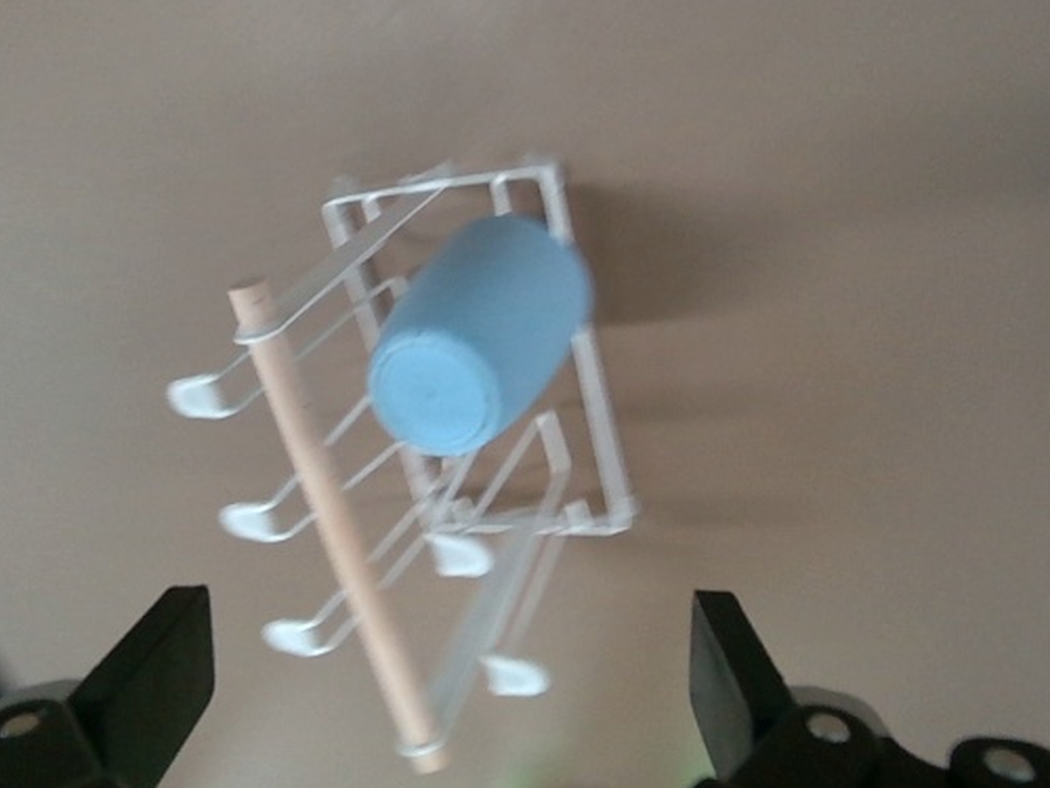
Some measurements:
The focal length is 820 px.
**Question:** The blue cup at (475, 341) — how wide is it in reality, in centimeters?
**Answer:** 6.4 cm.

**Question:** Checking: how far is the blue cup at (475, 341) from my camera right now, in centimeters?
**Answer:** 28.7 cm.

